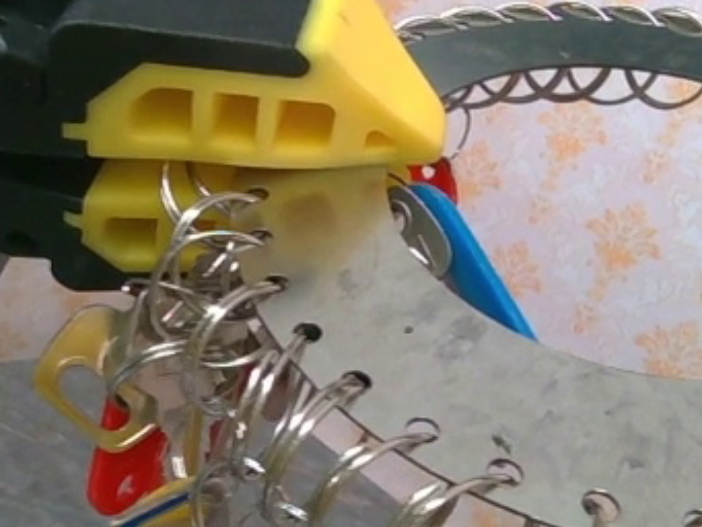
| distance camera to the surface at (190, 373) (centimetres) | 12.1 |
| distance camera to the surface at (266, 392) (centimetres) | 11.4 |
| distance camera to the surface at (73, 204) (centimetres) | 13.3 |
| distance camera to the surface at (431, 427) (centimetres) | 10.3 |
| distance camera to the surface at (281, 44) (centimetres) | 12.2 |
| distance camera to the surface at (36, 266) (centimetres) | 77.6 |
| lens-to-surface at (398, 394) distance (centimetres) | 10.7 |
